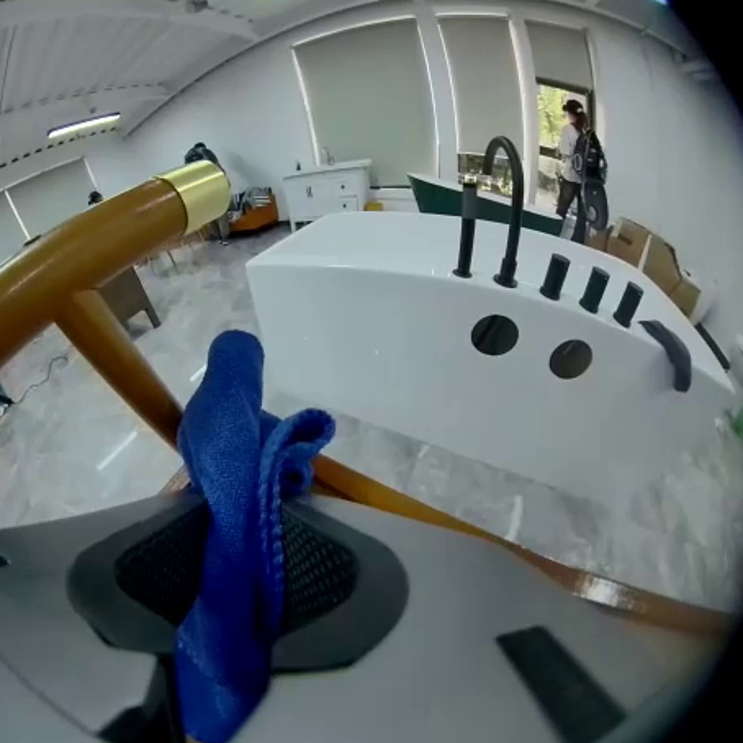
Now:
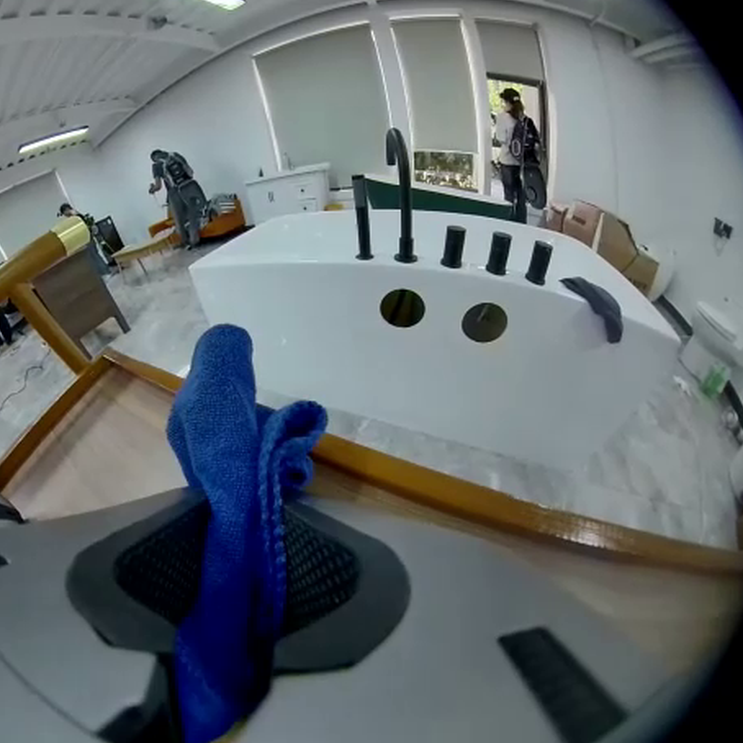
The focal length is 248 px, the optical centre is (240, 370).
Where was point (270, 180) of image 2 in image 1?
[309, 175]
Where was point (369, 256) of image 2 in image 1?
[467, 274]
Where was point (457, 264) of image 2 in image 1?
[556, 295]
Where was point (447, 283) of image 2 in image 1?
[543, 315]
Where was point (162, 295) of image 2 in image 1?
[193, 289]
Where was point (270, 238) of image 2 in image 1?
[331, 239]
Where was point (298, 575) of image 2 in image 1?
on the gripper
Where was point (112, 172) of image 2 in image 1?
[142, 161]
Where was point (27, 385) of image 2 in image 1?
[50, 376]
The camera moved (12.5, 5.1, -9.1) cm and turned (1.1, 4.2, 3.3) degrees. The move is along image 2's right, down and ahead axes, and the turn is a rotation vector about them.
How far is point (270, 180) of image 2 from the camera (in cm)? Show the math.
Same point in image 1: (309, 175)
Lens distortion: too large to triangulate
Depth: about 261.2 cm
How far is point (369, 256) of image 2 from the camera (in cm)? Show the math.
Same point in image 1: (467, 274)
Lens distortion: too large to triangulate
Depth: about 52.4 cm
